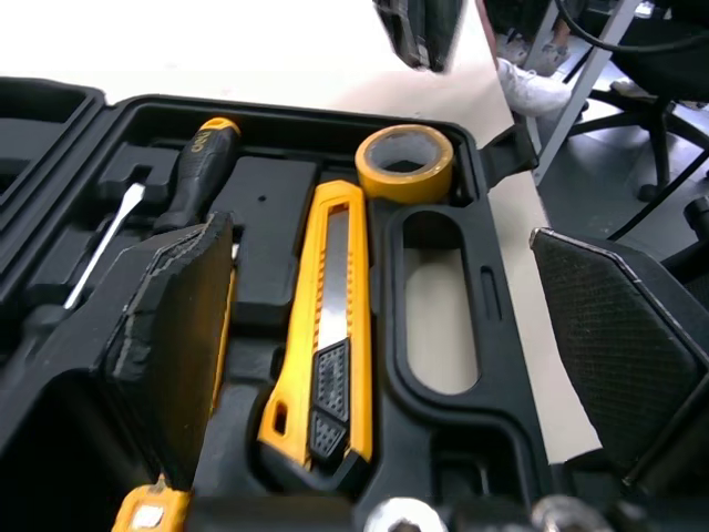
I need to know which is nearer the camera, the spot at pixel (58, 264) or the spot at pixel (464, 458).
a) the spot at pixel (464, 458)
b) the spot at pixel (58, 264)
a
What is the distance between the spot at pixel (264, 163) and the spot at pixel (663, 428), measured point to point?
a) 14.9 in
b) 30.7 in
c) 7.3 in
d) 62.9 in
c
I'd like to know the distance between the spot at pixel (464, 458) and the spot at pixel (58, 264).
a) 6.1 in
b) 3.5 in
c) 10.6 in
a
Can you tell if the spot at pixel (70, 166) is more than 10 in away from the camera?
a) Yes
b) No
b
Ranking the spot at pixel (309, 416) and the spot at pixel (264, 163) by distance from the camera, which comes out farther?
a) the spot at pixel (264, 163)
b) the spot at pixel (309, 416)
a
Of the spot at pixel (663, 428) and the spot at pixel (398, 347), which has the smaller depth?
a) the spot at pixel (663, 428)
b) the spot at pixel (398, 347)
a
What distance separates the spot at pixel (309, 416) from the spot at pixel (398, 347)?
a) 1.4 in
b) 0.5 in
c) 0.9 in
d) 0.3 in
a
